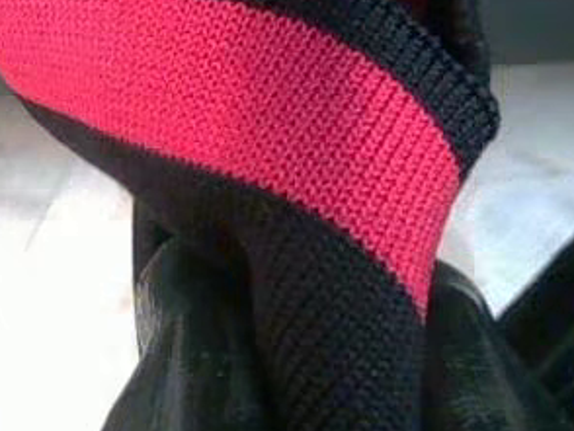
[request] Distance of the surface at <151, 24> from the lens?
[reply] 2.6 inches.
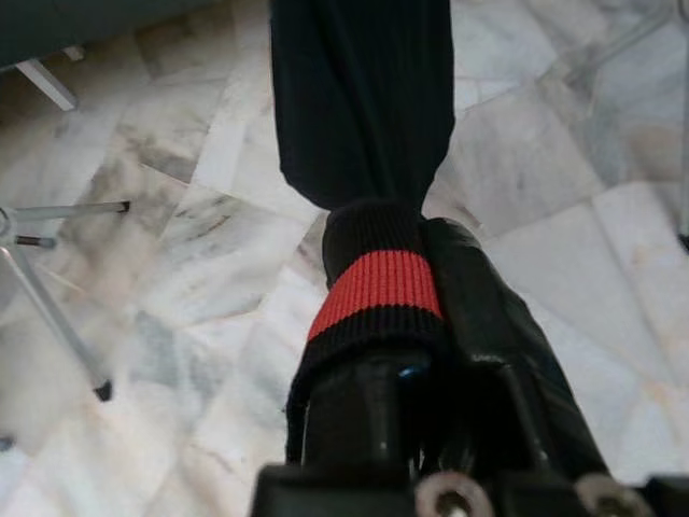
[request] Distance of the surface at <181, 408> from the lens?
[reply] 30.3 inches.
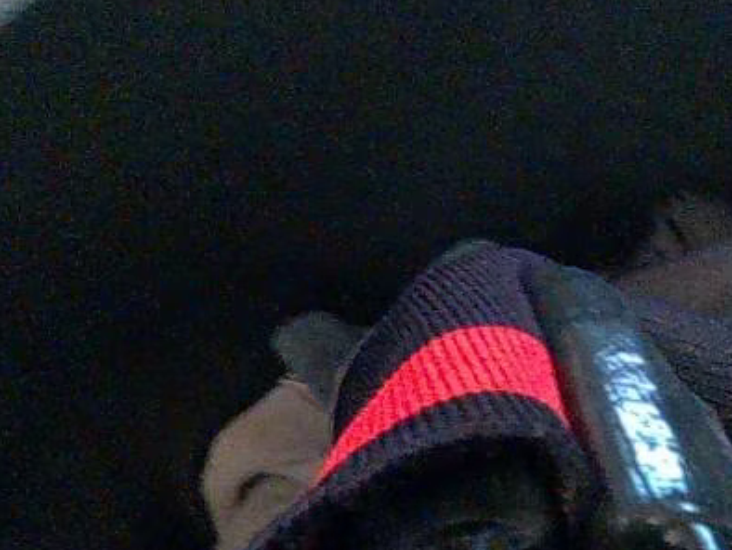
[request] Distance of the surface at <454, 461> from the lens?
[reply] 2.3 inches.
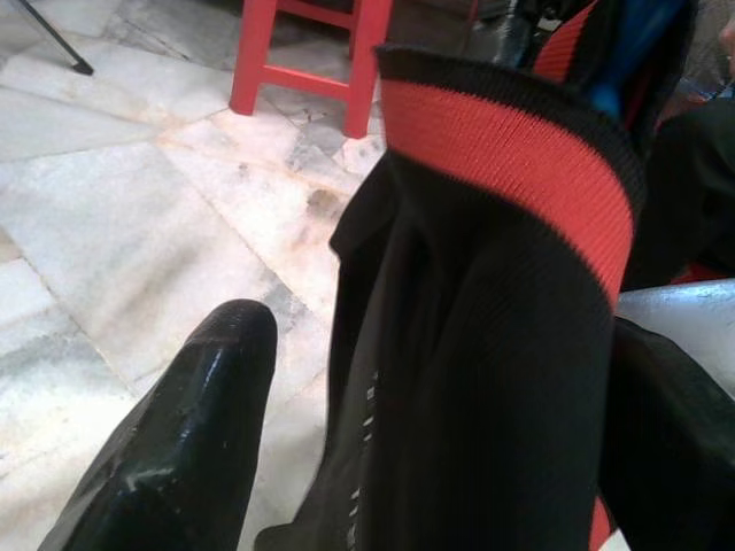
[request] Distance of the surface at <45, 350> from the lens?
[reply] 27.7 inches.
